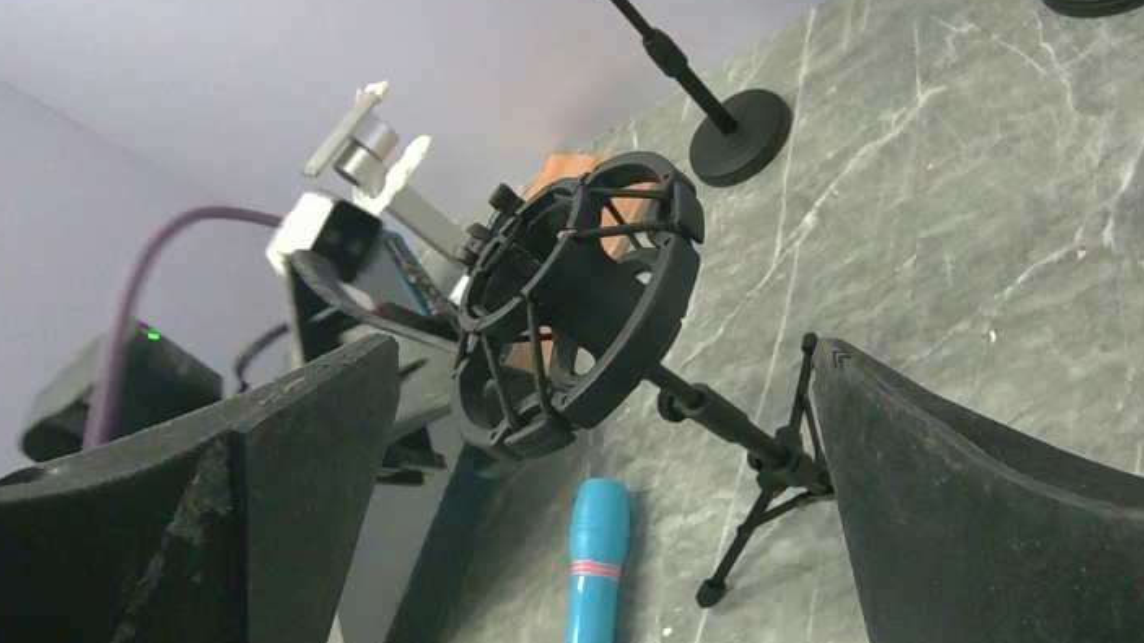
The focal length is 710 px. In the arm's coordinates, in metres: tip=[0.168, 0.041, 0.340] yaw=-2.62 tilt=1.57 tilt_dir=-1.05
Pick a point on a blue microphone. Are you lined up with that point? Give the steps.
Blue microphone: pixel (599, 533)
Going straight down, the gripper lands at: (1049, 637)
Gap right in the image: about -0.264 m
Gap up in the image: about 0.098 m
Image right, in the arm's axes = (cos(yaw), sin(yaw)) = (cos(-2.62), sin(-2.62)) = (-0.867, -0.498)
Image up, in the arm's axes = (-sin(yaw), cos(yaw)) = (0.498, -0.867)
Move = gap right * image right + gap up * image up = -0.264 * (-0.867, -0.498) + 0.098 * (0.498, -0.867) = (0.278, 0.047) m
Target = tip + move = (0.168, 0.041) + (0.278, 0.047) = (0.446, 0.088) m
Length of the move = sqrt(0.278^2 + 0.047^2) = 0.282 m
Lined up (within 0.02 m)? 0.282 >= 0.02, so no
